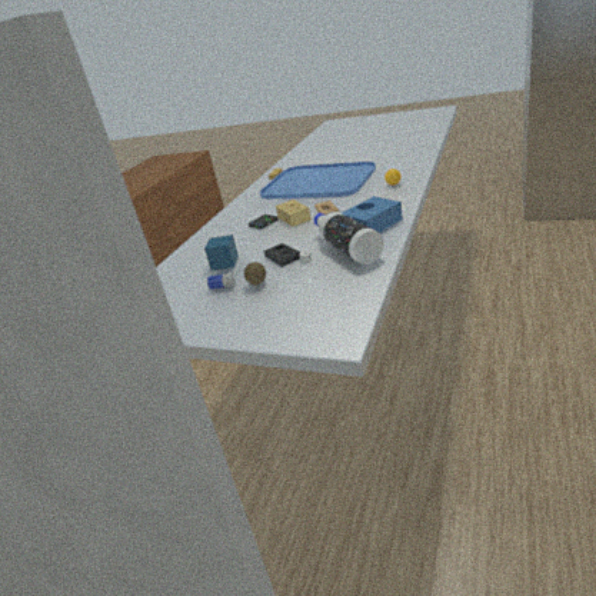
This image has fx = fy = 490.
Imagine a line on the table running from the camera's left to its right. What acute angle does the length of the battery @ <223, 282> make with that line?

4°

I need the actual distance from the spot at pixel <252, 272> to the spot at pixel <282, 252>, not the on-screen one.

12.3 cm

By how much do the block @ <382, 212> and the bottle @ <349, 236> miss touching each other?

1.3 cm

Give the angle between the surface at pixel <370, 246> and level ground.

90°

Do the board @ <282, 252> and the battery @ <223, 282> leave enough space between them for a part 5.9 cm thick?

yes

